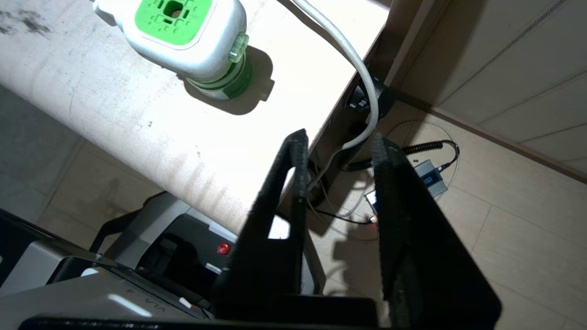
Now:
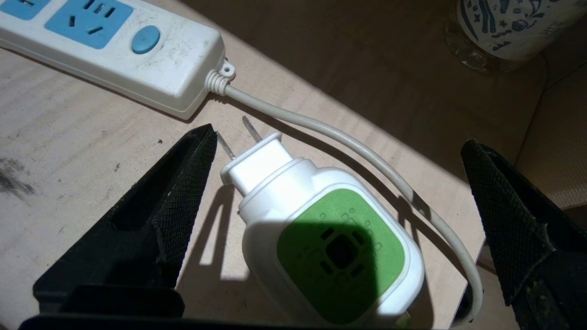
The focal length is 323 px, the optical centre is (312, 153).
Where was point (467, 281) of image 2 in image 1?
[354, 69]
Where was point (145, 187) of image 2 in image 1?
on the gripper
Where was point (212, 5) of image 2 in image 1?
out of view
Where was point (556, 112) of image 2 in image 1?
out of view
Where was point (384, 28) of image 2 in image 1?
out of view
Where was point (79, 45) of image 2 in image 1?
out of view
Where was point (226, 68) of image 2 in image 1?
out of view
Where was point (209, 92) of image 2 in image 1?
out of view
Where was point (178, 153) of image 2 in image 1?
on the gripper
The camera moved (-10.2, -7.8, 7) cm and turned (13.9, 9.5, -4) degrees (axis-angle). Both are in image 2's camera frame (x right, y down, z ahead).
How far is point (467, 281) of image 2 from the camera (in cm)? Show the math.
Same point in image 1: (354, 69)
Lens distortion: small
Without the rotation = (354, 69) rotated by (-13.9, -9.5, 4) degrees = (302, 151)
Disparity in x = 302 - 467 = -165 px
Pixels from centre = 302 - 312 = -10 px
Depth = (focal length · move right - pixels from centre · move ahead) / disparity = (323 · (-10.2) - (-10) · 7) / (-165) = (-3294.6 - (-70)) / (-165) = -3224.6 / (-165) = 19.5 cm
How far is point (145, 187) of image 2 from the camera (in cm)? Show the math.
Same point in image 1: it moves with the camera, so can't triangulate
Estimated depth ≈ 8.2 cm
